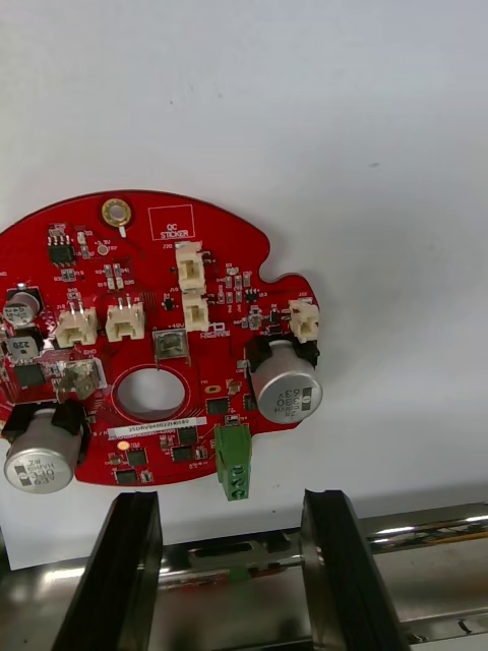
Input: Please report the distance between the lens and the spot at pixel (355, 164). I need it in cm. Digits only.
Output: 10.1
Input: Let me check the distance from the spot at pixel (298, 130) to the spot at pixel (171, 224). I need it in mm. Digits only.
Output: 40
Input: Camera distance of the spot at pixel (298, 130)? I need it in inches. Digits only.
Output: 3.8
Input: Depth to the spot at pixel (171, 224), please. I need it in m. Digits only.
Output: 0.087
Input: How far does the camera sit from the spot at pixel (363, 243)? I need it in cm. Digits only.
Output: 10.8
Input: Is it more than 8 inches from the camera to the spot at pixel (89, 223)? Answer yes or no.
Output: no
